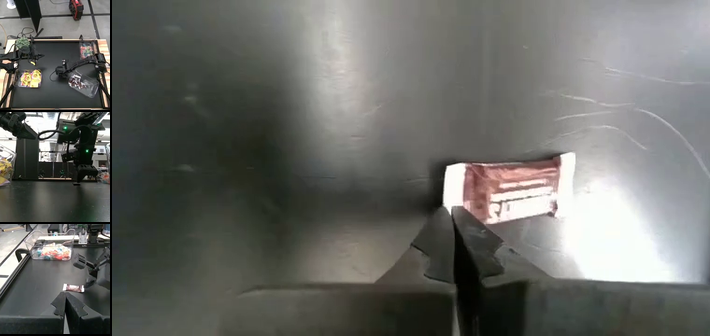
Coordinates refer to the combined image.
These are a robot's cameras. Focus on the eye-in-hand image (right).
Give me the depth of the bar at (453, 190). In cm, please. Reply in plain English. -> The bar at (453, 190) sits about 11.2 centimeters away.
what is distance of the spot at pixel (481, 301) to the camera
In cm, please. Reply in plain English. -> Around 6.4 centimeters.
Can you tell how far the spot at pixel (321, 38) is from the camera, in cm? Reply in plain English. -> 8.9 centimeters, roughly.
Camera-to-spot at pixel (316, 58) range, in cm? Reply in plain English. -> About 9.0 centimeters from the camera.
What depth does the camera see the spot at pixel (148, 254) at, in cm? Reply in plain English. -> 8.2 centimeters.
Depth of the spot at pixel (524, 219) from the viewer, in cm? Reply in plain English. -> I'd say 13.3 centimeters.
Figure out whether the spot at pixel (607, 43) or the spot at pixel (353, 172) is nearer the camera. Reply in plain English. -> The nearer one is the spot at pixel (353, 172).
